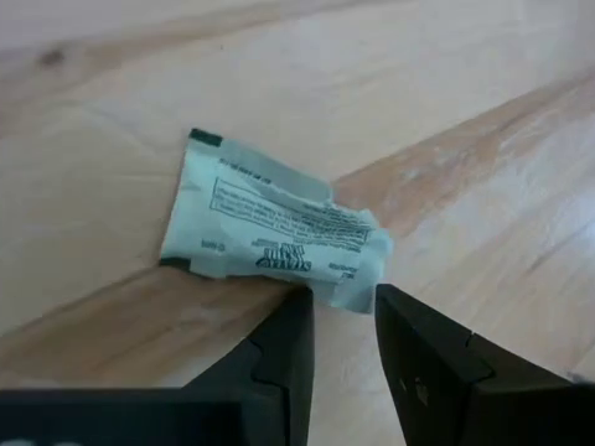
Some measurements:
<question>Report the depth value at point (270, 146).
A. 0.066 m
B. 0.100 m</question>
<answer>B</answer>
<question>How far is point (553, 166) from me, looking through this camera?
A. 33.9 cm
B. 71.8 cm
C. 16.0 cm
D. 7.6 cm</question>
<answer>C</answer>
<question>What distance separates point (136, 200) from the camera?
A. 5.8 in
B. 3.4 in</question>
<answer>B</answer>
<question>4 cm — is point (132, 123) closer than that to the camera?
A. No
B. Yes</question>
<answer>A</answer>
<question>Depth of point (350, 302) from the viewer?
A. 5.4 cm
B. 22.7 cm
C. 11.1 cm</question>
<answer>C</answer>
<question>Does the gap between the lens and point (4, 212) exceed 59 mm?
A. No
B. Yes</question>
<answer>B</answer>
